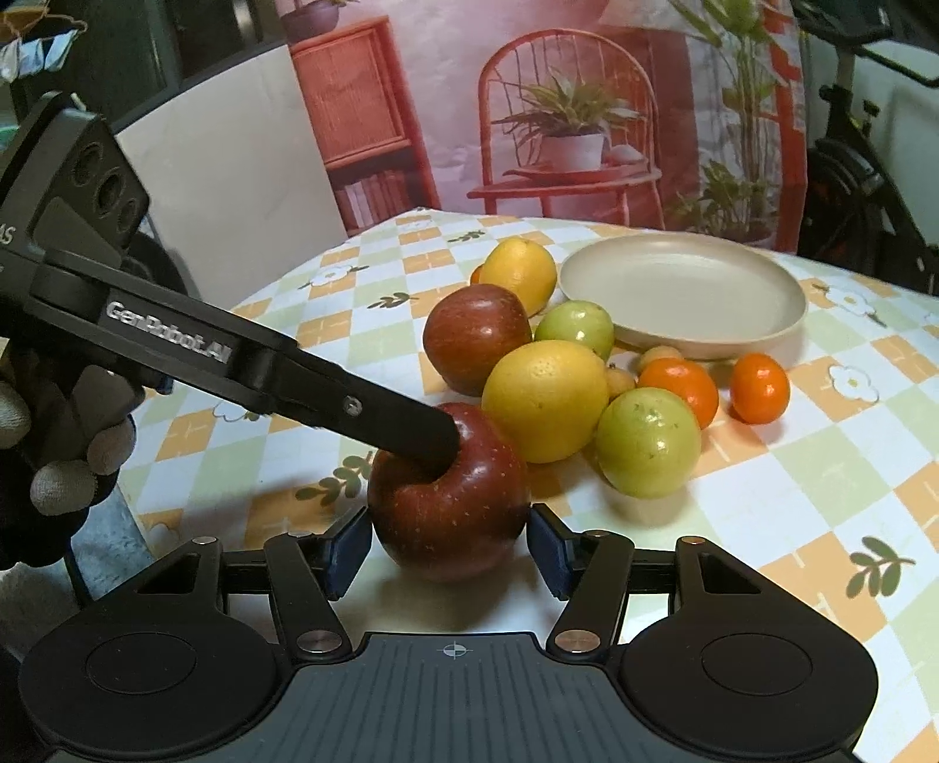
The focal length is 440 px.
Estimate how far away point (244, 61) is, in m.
0.812
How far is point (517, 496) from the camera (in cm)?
13.0
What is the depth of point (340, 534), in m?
0.106
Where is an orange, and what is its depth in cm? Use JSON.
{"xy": [682, 377], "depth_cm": 18.8}
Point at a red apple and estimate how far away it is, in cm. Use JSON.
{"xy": [448, 528], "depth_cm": 12.1}
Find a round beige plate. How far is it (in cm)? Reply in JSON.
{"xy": [709, 297], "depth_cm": 29.0}
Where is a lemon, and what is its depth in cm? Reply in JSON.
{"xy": [546, 395], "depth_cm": 18.1}
